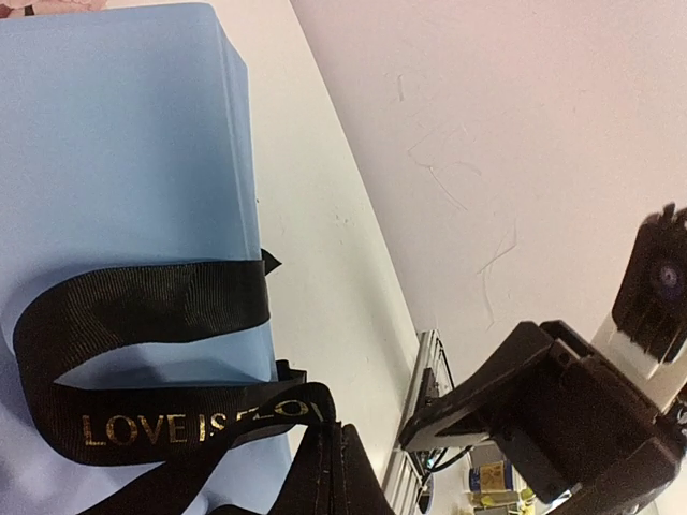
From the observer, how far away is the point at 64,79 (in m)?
0.083

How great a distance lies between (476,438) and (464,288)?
1.712ft

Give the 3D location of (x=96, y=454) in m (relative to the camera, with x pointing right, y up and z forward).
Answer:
(-0.066, -0.056, 0.075)

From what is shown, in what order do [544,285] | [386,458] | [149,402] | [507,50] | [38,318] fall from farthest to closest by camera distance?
[544,285] > [507,50] > [386,458] > [149,402] > [38,318]

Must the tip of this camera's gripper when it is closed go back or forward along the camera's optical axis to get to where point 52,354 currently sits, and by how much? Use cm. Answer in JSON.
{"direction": "back", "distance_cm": 2.1}

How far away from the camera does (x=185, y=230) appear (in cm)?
12.4

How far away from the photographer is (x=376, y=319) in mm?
493

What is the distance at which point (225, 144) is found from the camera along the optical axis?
13.9cm

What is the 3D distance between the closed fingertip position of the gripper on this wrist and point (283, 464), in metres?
0.076

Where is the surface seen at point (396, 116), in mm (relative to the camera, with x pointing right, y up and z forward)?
(103, 222, 572)

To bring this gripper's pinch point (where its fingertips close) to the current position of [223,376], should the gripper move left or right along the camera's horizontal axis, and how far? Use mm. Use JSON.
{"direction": "left", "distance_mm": 43}

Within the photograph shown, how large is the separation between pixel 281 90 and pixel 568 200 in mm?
484

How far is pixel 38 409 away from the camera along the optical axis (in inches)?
2.57

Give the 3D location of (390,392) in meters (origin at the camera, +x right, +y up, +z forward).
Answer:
(0.077, -0.195, 0.475)

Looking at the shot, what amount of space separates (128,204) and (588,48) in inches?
25.77

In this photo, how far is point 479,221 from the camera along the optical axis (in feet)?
1.944

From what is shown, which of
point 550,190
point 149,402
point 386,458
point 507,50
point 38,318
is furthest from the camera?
point 550,190

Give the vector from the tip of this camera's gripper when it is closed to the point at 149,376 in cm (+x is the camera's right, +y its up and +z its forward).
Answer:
(-6.1, 1.0, 1.2)

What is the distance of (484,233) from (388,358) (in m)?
0.279

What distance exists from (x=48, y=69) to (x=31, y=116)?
1.7 centimetres

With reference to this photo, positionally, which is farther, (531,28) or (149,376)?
(531,28)

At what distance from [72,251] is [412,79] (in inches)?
22.54

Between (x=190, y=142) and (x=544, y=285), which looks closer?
(x=190, y=142)

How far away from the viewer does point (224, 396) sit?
11.8 cm

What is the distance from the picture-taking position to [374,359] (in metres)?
0.451

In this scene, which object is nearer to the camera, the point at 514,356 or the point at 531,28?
the point at 514,356

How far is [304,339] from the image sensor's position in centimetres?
32.2
